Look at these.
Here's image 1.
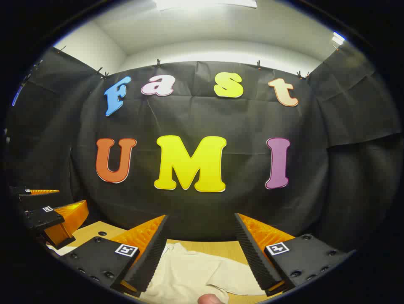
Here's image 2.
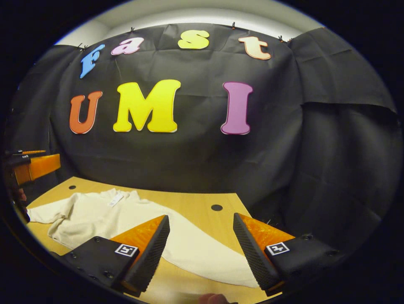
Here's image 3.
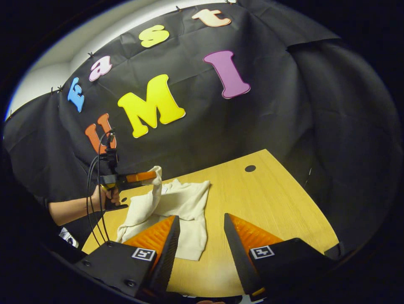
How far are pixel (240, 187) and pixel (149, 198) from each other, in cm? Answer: 47
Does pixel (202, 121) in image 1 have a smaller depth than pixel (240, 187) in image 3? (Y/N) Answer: N.
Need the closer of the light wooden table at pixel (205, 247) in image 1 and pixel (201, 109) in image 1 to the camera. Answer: light wooden table at pixel (205, 247) in image 1
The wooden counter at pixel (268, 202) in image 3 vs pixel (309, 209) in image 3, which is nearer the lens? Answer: pixel (309, 209) in image 3
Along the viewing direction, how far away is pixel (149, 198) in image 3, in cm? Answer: 64
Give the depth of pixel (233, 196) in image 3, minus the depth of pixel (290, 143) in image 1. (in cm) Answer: -16
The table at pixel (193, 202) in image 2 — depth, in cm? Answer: 59
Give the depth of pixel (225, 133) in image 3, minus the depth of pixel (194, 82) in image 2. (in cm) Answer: 11
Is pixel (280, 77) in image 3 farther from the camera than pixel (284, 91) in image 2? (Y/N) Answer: N.
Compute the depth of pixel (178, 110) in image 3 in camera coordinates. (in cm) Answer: 67
